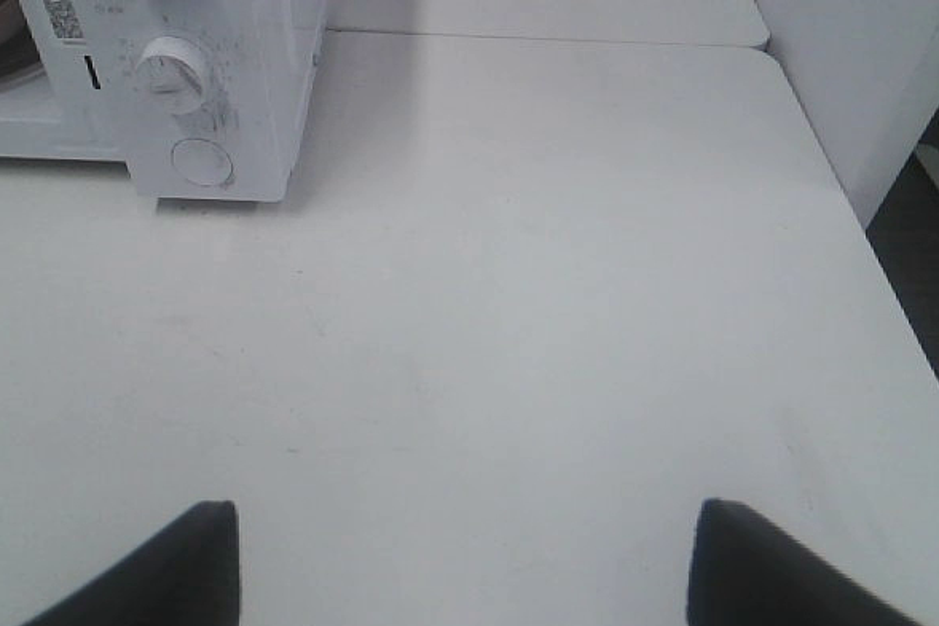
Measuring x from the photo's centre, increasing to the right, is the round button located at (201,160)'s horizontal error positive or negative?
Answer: Negative.
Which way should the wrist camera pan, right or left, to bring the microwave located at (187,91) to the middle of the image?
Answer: Left.
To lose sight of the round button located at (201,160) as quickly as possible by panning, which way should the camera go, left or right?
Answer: Right.
